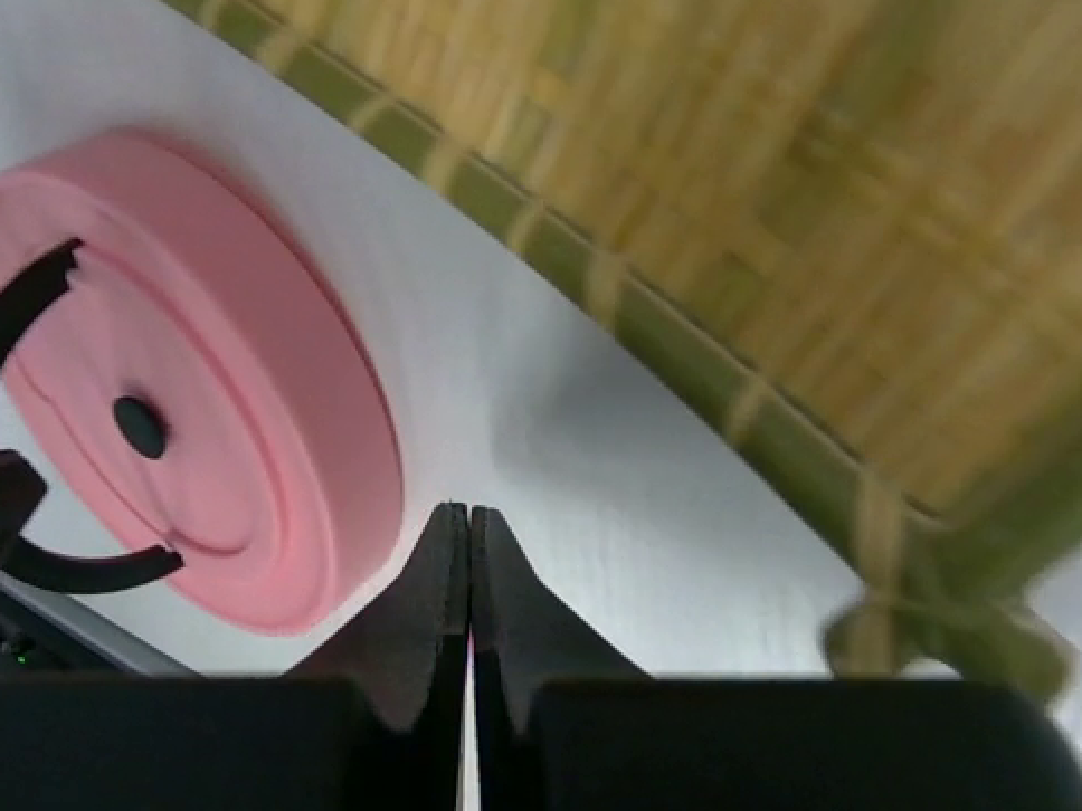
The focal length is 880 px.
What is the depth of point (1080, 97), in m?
0.07
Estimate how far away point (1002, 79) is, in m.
0.08
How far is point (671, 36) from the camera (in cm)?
9.7
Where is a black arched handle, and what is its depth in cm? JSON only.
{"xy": [41, 282], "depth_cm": 17.7}
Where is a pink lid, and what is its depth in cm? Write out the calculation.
Pixel: (195, 387)
Edge pixels: (33, 162), (348, 594)
Apparent span = √((348 − 33)² + (594 − 162)²) = 535 px
True span ≈ 10.5 cm
Depth = focal length × true span ÷ apparent span = 880 × 10.5 ÷ 535 = 17.3 cm
